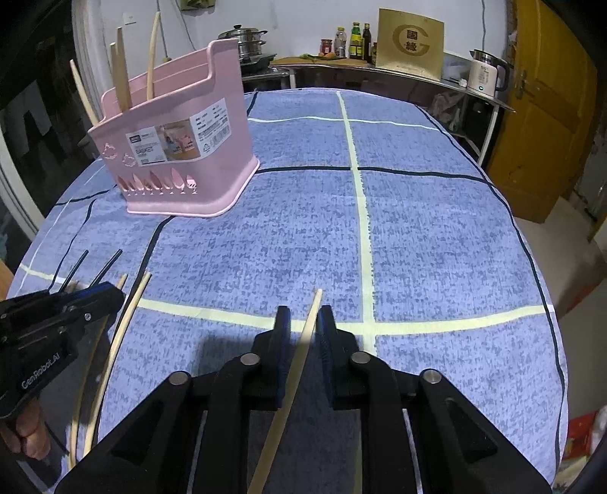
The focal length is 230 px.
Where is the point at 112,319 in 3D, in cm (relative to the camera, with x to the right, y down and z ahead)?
(-14.2, 4.8, 12.7)

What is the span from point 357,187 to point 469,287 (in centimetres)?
12.2

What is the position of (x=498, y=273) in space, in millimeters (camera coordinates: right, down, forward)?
(148, 14, 129)

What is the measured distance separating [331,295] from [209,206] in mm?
126

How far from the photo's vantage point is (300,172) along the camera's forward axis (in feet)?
0.707

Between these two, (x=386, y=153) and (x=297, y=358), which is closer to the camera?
(x=297, y=358)

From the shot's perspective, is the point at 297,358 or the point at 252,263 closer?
the point at 297,358

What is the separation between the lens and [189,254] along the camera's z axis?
16.2 cm

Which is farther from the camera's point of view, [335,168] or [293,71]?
[293,71]

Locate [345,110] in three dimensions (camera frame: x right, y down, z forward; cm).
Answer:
(7.3, -24.3, 33.4)

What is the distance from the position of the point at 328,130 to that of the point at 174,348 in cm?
29.9

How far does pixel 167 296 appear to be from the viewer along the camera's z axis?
0.462 feet

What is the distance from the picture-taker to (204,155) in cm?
15.1

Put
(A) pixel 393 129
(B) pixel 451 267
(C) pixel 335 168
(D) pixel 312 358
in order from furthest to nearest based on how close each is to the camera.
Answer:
(A) pixel 393 129 > (C) pixel 335 168 > (B) pixel 451 267 > (D) pixel 312 358

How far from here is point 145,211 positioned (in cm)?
19.7

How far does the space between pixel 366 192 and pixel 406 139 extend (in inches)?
5.80

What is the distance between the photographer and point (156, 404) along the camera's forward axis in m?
0.051

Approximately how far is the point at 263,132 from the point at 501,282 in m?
0.323

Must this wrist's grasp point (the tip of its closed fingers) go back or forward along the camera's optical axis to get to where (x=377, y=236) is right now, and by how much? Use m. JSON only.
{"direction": "forward", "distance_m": 0.029}

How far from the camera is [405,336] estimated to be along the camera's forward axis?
0.379 feet

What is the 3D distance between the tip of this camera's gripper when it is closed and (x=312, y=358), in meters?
0.023

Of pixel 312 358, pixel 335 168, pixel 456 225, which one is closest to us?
pixel 312 358

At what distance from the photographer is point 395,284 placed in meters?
0.135

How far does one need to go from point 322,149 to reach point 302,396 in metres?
0.238

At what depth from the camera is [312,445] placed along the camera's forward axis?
0.279 feet

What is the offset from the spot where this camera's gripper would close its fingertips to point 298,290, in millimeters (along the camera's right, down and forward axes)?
(-3, -16, 9)

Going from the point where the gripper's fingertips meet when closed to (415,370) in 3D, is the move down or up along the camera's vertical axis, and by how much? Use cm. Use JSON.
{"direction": "down", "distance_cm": 2.5}
